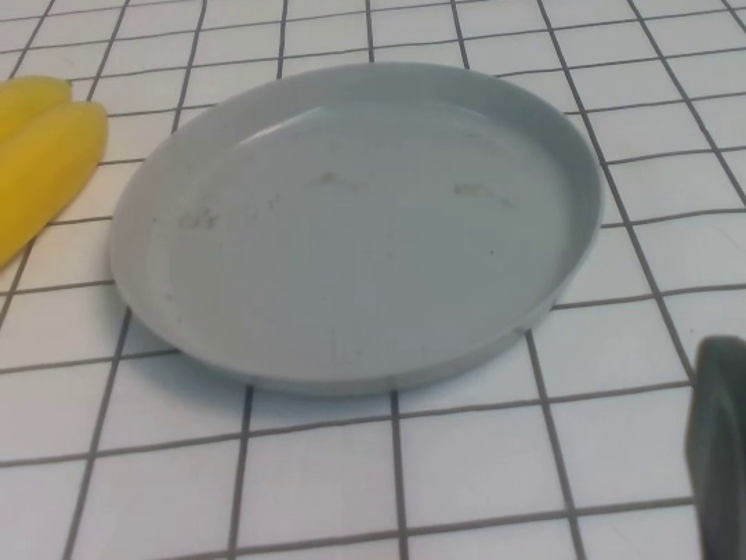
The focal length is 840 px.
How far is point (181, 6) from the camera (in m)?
0.51
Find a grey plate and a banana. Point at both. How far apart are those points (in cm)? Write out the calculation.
Grey plate: at (357, 228), depth ≈ 34.0 cm
Banana: at (50, 158), depth ≈ 34.9 cm
Gap in the image plane ≈ 13.0 cm
Depth gap = 34.9 - 34.0 = 0.9 cm
Distance = sqrt(gap in the image plane^2 + depth gap^2) = sqrt(13.0^2 + 0.9^2) = 13.0 cm
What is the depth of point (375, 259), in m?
0.33
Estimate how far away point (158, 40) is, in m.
0.48
